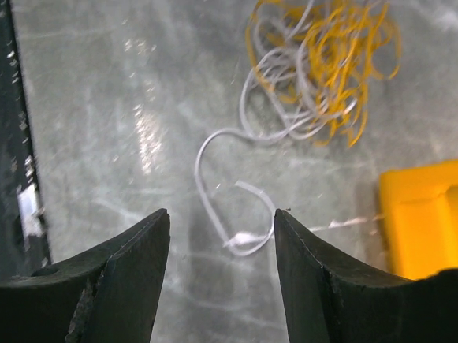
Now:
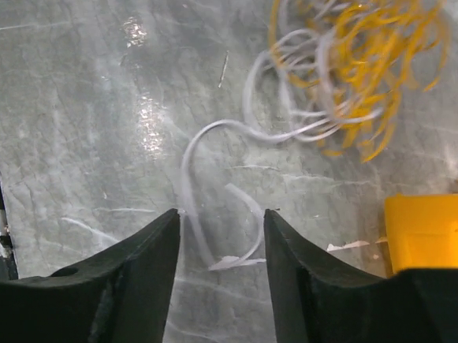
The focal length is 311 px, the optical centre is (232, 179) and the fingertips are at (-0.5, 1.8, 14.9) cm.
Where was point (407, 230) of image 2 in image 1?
[400, 199]
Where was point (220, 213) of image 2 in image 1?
[234, 193]
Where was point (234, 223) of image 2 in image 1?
[246, 203]
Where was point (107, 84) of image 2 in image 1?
[134, 82]
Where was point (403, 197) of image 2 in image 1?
[394, 171]
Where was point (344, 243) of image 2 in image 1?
[345, 219]
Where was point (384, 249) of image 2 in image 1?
[381, 225]
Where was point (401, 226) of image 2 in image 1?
[394, 196]
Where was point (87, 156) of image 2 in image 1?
[116, 144]
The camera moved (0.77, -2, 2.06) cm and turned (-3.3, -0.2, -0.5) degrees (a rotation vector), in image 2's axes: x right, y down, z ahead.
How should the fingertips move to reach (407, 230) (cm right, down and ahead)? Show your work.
Match in image 1: (400, 199)
Lens distortion: small
Without the rotation = (400, 199) rotated by (3.3, 0.2, 0.5) degrees = (401, 183)
Disparity in y = 183 − 230 = -47 px
Pixels from centre = 183 − 179 = 4 px
Depth = (focal length × move down − pixels from centre × move ahead) ÷ disparity = (311 × (-2) − 4 × 2.06) ÷ (-47) = (-622 − 8.24) ÷ (-47) = -630.24 ÷ (-47) = 13.4 cm
Right of the camera ≈ 7.7 cm
Down from the camera ≈ 2.2 cm
Offset = (right, down, depth) − fingertips = (7.7, 2.2, 13.4) − (-0.5, 1.8, 14.9) = (8.2, 0.4, -1.5) cm
Is that point where the fingertips would close? no
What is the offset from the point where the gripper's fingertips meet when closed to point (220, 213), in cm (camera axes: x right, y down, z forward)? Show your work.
Match in image 1: (234, 193)
Lens distortion: small
Without the rotation = (234, 193) rotated by (3.3, 0.2, 0.5) degrees = (235, 175)
Disparity in y = 175 − 213 = -38 px
Pixels from centre = 175 − 179 = -4 px
Depth = (focal length × move down − pixels from centre × move ahead) ÷ disparity = (311 × (-2) − (-4) × 2.06) ÷ (-38) = (-622 − (-8.24)) ÷ (-38) = -613.76 ÷ (-38) = 16.2 cm
Right of the camera = (x − centre x) × depth ÷ focal length = (220 − 232) × 16.2 ÷ 311 = -0.6 cm
Down from the camera = (y − centre y) × depth ÷ focal length = (213 − 179) × 16.2 ÷ 311 = 1.8 cm
Offset = (right, down, depth) − fingertips = (-0.6, 1.8, 16.2) − (-0.5, 1.8, 14.9) = (-0.1, 0.0, 1.3) cm
Is that point where the fingertips would close? maybe
